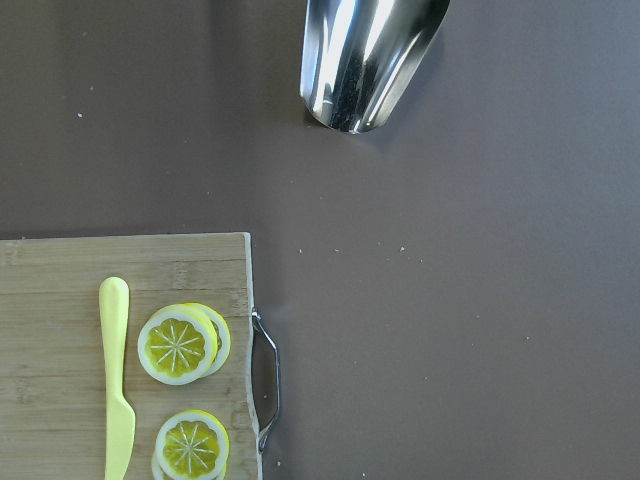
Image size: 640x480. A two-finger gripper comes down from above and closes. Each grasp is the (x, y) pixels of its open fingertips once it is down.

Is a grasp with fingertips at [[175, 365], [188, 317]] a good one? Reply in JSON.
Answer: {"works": false, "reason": "too_narrow"}

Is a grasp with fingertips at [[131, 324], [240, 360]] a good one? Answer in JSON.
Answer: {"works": true}

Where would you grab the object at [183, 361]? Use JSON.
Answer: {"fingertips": [[168, 393], [195, 288]]}

